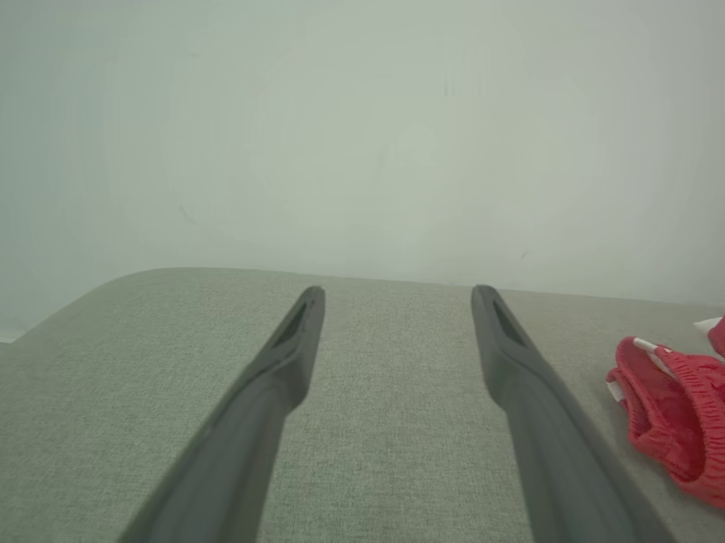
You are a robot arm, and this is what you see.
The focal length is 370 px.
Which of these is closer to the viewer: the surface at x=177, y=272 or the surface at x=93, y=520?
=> the surface at x=93, y=520
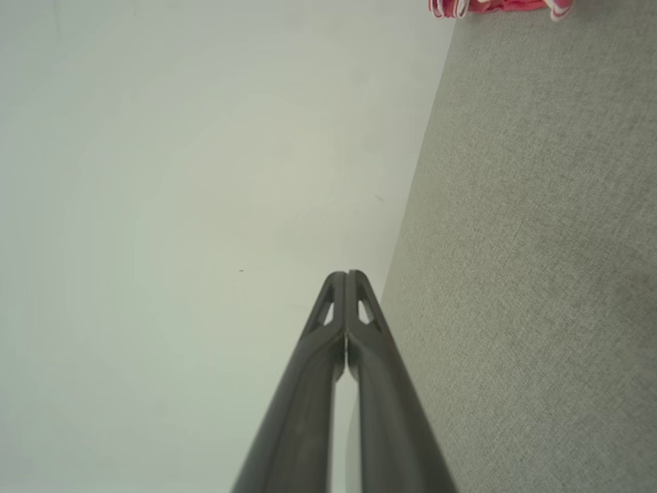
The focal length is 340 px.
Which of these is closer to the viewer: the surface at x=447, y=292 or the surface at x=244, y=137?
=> the surface at x=447, y=292
